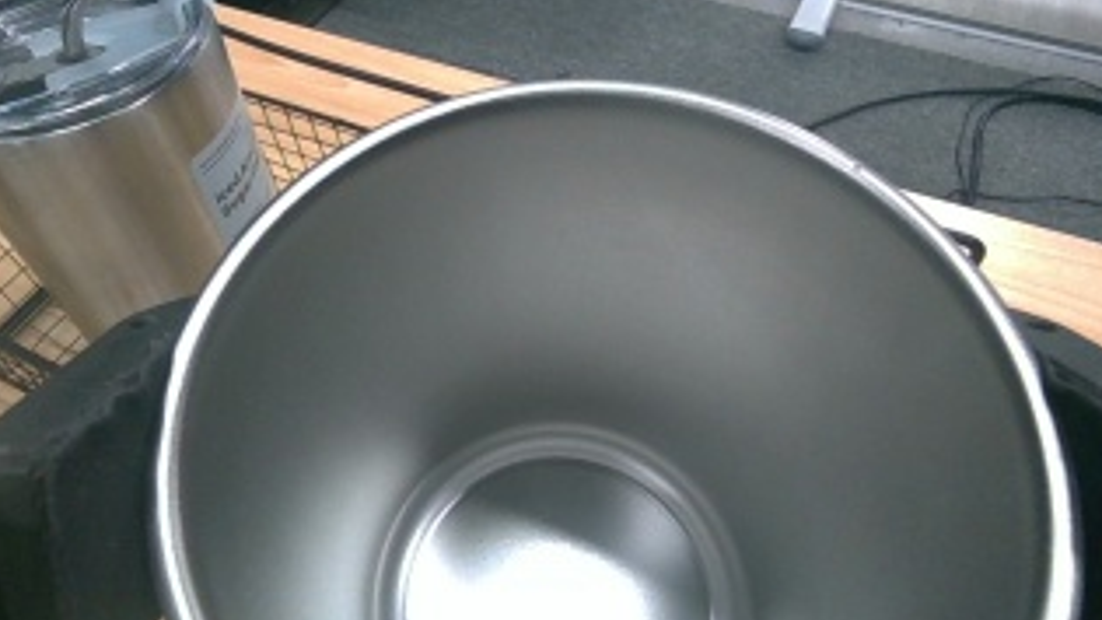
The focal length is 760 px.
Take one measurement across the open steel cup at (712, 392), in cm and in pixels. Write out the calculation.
True size ≈ 7.8 cm
Edges: (166, 392), (1040, 392)
Size in pixels = 1040 − 166 = 874 px
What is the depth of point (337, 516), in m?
0.092
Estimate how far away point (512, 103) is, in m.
0.084
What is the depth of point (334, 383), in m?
0.089
